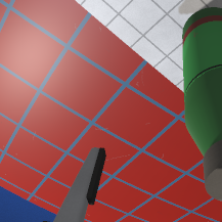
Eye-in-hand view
Distance (the surface at <23, 79>, the surface at <192, 188>) (cm): 21.3
Distance (the surface at <127, 212>, the surface at <201, 46>) (cm): 27.8
Distance (the surface at <45, 78>, the surface at <214, 216>) (cm): 26.7
